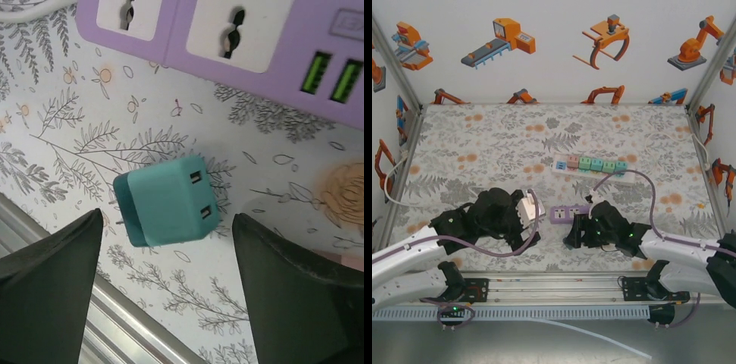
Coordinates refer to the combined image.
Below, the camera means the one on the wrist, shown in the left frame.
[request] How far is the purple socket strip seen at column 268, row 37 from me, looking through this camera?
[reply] The depth at the purple socket strip seen at column 268, row 37 is 0.100 meters.
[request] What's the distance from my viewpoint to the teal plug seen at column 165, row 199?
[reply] From the viewpoint of this photo, the teal plug seen at column 165, row 199 is 0.142 meters away.
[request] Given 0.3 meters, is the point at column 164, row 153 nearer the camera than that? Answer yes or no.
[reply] yes
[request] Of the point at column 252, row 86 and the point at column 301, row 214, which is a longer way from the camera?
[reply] Comparing the point at column 301, row 214 and the point at column 252, row 86, the more distant object is the point at column 301, row 214.
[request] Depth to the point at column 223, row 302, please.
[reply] As far as I can tell, the point at column 223, row 302 is 0.171 meters from the camera.
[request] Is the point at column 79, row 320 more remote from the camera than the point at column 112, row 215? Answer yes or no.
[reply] no
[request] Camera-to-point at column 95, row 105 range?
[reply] The distance between the camera and the point at column 95, row 105 comes out to 0.186 meters.
